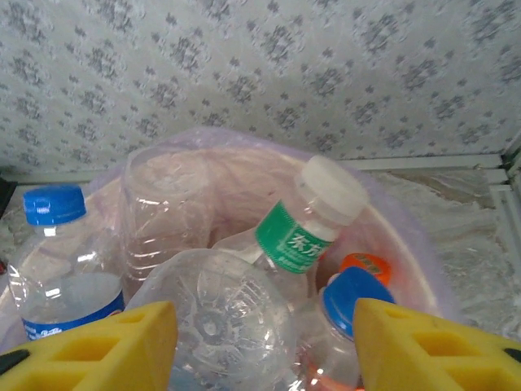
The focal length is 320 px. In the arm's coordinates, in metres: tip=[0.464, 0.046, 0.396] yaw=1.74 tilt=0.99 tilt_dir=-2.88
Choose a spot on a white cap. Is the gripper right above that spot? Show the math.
White cap: at (334, 191)
Going straight down, the gripper lands at: (289, 345)
Offset right in the image ≈ 0.030 m
Offset up in the image ≈ 0.069 m
Image right, in the arm's axes = (cos(yaw), sin(yaw)) = (cos(1.74), sin(1.74)) = (-0.168, 0.986)
Image up, in the arm's axes = (-sin(yaw), cos(yaw)) = (-0.986, -0.168)
Move = offset right * image right + offset up * image up = 0.030 * (-0.168, 0.986) + 0.069 * (-0.986, -0.168) = (-0.073, 0.018) m
New position = tip + move = (0.464, 0.046) + (-0.073, 0.018) = (0.391, 0.064) m
Distance to move = sqrt((-0.073)^2 + 0.018^2) = 0.075 m
Lined up (within 0.02 m)? 0.075 >= 0.02, so no
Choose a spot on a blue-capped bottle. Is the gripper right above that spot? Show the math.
Blue-capped bottle: at (53, 208)
Going straight down, the gripper lands at: (289, 345)
Offset right in the image ≈ -0.124 m
Offset up in the image ≈ 0.069 m
Image right, in the arm's axes = (cos(yaw), sin(yaw)) = (cos(1.74), sin(1.74)) = (-0.168, 0.986)
Image up, in the arm's axes = (-sin(yaw), cos(yaw)) = (-0.986, -0.168)
Move = offset right * image right + offset up * image up = -0.124 * (-0.168, 0.986) + 0.069 * (-0.986, -0.168) = (-0.047, -0.134) m
New position = tip + move = (0.464, 0.046) + (-0.047, -0.134) = (0.417, -0.088) m
Distance to move = sqrt((-0.047)^2 + (-0.134)^2) = 0.142 m
Lined up (within 0.02 m)? 0.142 >= 0.02, so no
